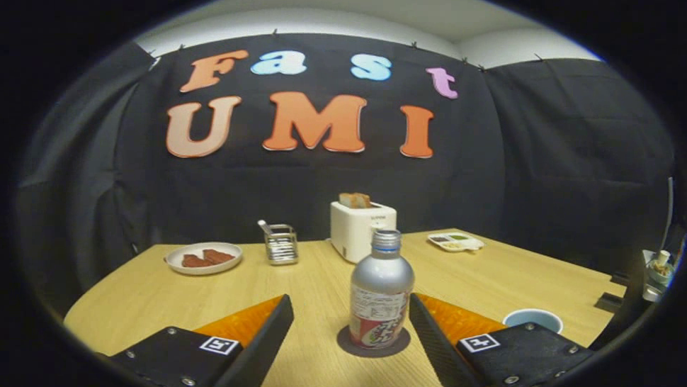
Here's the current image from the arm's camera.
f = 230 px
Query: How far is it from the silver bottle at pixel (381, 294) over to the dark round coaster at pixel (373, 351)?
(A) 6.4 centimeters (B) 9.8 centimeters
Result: B
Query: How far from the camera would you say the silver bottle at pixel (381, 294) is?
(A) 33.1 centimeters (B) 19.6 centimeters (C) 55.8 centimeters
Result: B
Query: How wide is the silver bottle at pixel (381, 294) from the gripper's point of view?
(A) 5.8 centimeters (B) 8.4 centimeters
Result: A
